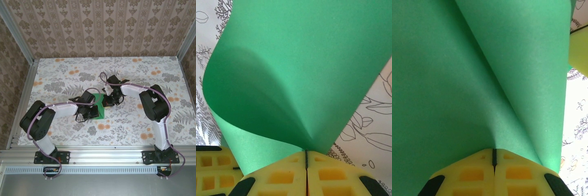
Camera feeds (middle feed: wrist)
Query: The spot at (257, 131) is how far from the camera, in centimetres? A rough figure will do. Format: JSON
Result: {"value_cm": 11}
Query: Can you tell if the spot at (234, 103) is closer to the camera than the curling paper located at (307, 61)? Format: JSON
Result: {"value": false}
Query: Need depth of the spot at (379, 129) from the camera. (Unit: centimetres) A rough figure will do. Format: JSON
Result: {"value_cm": 7}
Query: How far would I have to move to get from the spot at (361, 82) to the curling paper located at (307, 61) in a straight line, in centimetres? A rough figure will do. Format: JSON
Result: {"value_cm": 3}
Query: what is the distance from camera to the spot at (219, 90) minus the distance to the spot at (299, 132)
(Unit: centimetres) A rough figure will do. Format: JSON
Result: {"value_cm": 3}
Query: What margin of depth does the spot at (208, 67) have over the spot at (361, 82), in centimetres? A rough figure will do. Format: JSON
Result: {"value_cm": 5}
